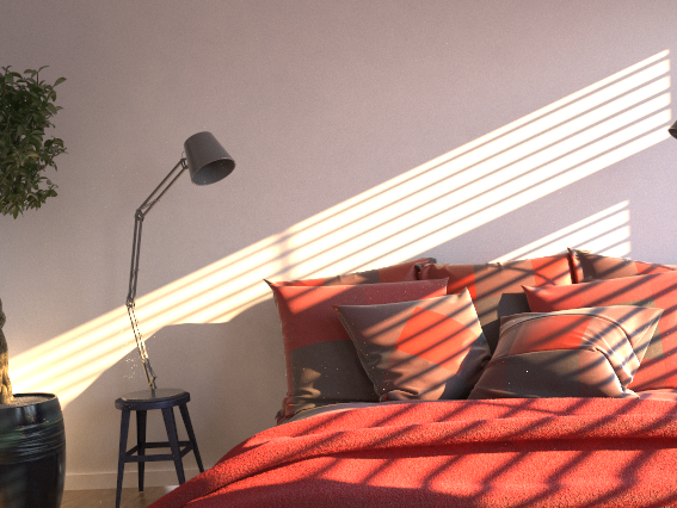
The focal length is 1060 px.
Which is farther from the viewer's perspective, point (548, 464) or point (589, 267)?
point (589, 267)

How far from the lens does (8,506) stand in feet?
14.5

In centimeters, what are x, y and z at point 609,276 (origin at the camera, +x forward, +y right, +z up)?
(445, 115, -9)

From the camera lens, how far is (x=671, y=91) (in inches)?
185

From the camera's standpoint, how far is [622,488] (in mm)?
2626

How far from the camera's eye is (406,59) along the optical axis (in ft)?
15.9

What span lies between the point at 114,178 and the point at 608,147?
2.27 metres

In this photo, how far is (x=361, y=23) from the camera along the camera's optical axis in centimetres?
487

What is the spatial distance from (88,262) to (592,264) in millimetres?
2342

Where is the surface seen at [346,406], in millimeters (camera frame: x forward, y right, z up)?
(3897, 30, -565)

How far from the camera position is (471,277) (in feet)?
14.9

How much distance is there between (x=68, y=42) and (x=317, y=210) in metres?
1.37

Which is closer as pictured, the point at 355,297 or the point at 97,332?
the point at 355,297

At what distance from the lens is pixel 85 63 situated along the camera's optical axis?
5052 millimetres

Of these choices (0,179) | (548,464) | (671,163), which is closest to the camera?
(548,464)

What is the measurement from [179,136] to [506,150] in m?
1.50

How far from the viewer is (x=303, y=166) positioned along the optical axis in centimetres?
493

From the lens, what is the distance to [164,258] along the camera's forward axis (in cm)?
504

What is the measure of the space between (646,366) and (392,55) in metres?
1.84

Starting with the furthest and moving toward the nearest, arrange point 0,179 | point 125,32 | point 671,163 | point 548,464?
point 125,32
point 671,163
point 0,179
point 548,464

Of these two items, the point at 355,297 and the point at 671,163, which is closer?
the point at 355,297

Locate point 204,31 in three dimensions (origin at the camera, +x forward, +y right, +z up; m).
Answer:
(4.97, -0.60, 1.00)

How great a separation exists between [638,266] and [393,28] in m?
1.52
